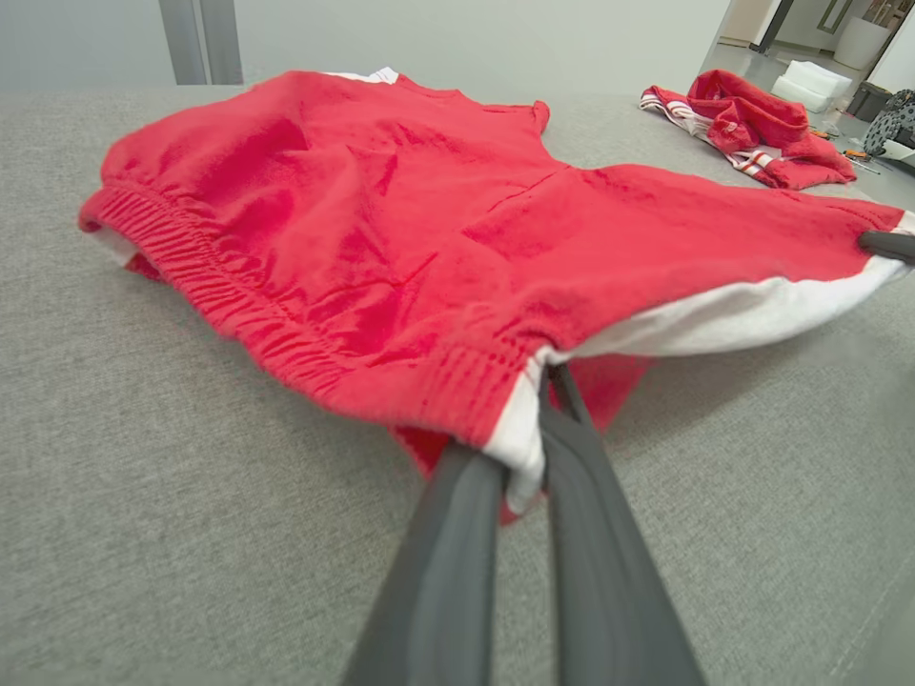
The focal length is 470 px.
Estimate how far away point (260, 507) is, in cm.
13.1
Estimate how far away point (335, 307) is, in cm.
16.3
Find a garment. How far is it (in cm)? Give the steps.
Pixel: (752, 125)
Endpoints: (734, 165), (771, 95)
Size in the image = √((771 - 734)² + (165 - 95)²) = 79 px
True size ≈ 6.8 cm
Distance = focal length · true size / size in the image = 470 · 6.8 / 79 = 40.5 cm
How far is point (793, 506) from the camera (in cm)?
18.8
